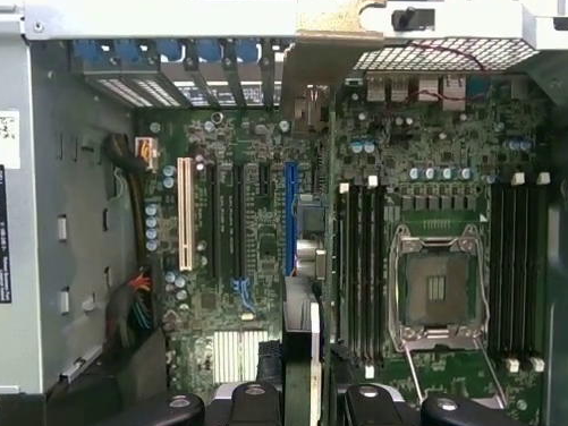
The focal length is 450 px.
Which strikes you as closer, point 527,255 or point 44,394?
point 44,394

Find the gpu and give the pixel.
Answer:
[303, 394]

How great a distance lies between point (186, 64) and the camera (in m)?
0.238

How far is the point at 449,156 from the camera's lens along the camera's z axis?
1.156 feet

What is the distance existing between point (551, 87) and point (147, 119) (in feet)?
0.942

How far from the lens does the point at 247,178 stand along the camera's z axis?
1.149ft

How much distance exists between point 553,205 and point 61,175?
0.353 metres

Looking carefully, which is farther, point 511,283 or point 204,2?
point 511,283

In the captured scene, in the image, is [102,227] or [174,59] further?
[102,227]

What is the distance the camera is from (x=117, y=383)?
0.800 feet

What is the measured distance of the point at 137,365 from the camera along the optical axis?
0.276 m

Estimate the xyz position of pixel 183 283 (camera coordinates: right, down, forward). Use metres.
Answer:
(-0.078, 0.055, 0.346)

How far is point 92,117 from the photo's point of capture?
26.9 cm

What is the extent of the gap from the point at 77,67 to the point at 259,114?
144 millimetres

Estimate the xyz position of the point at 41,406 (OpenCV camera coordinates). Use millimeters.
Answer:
(-115, 91, 207)

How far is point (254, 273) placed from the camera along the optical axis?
0.353m

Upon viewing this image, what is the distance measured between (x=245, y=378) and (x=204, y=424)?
271 mm

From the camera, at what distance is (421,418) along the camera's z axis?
97 millimetres

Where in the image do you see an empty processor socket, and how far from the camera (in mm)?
[437,286], 357 mm
